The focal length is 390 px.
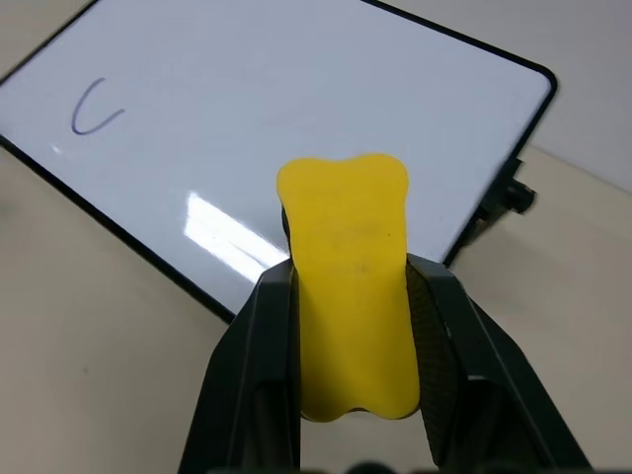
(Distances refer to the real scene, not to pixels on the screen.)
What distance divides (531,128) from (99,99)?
9.10 inches

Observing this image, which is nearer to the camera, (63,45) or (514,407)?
(514,407)

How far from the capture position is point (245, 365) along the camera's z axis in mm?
63

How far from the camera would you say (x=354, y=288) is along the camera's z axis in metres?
0.09

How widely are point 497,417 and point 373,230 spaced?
0.05 metres

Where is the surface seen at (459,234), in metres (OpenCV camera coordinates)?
(0.064, -0.001, 0.167)

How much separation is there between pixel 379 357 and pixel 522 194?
4.75 inches

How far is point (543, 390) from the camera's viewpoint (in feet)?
0.20

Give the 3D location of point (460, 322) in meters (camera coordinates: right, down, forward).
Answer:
(0.026, 0.015, 0.068)

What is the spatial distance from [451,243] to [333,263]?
9.0 cm

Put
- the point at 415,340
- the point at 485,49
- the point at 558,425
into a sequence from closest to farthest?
the point at 558,425 → the point at 415,340 → the point at 485,49

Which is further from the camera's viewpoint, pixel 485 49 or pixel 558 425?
pixel 485 49

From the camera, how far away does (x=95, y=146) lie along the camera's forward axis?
20.9 cm

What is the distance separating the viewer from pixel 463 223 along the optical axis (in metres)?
0.17

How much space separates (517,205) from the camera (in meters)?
0.17

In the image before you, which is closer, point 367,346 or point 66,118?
point 367,346

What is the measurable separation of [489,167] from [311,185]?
11.1cm

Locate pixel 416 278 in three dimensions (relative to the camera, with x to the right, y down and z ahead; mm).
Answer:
(23, 9, 86)

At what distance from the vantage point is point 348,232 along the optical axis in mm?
97

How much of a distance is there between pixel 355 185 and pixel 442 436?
6.0 centimetres

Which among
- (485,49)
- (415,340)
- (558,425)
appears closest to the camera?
(558,425)

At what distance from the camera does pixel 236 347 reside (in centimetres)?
6.6

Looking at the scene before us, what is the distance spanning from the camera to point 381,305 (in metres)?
0.09
